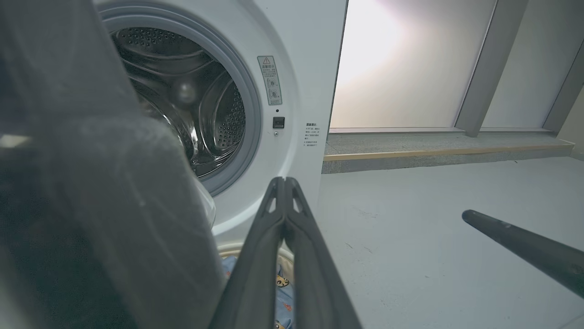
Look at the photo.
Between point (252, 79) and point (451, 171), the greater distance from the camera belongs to point (451, 171).
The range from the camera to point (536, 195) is 126.0 cm.
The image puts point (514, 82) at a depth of 172.1 cm.
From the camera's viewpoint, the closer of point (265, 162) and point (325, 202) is point (265, 162).
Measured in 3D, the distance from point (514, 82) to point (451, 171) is 105.5 cm.
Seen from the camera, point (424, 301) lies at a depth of 64.6 cm.
